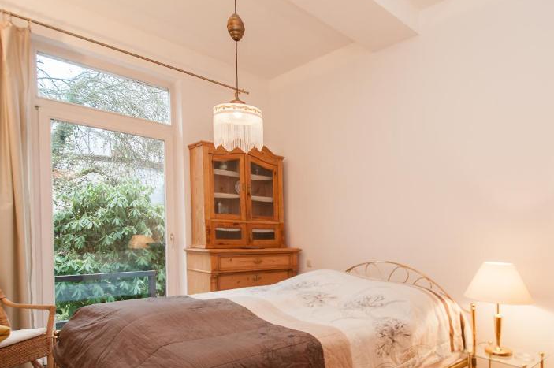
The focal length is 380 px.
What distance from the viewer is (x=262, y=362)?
4.40 ft

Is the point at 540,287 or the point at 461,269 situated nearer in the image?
the point at 540,287

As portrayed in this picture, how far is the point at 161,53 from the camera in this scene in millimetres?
3527

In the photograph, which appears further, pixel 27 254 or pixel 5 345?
pixel 27 254

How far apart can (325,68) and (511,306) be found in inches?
102

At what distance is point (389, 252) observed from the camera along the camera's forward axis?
2.96 metres

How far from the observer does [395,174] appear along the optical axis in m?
2.97

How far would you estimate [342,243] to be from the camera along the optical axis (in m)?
3.36

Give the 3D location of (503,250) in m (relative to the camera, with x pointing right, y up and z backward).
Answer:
(1.46, -0.43, -2.28)

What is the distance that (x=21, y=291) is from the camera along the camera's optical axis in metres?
2.65

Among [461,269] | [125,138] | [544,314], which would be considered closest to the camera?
[544,314]

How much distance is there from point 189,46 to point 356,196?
6.78 ft

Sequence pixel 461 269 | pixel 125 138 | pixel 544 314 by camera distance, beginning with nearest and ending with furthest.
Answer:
1. pixel 544 314
2. pixel 461 269
3. pixel 125 138

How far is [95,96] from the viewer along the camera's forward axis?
131 inches

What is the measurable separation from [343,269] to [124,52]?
8.51ft

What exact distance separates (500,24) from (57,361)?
10.7ft

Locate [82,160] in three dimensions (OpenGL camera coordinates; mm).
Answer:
(-1558, 180, -3225)

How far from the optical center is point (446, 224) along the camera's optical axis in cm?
260

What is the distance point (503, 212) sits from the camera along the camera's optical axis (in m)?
2.30

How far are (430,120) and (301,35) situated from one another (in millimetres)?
1378

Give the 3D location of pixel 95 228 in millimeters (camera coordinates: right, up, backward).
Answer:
(-1466, -371, -3210)

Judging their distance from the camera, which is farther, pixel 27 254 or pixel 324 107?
pixel 324 107

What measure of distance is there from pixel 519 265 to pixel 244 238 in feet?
7.42
